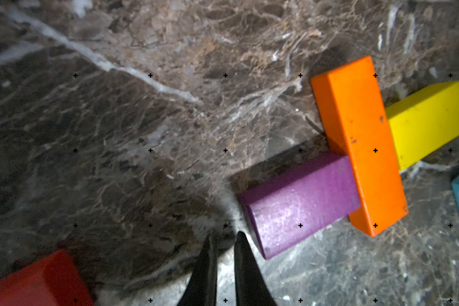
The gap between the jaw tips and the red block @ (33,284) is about 7.3 cm.
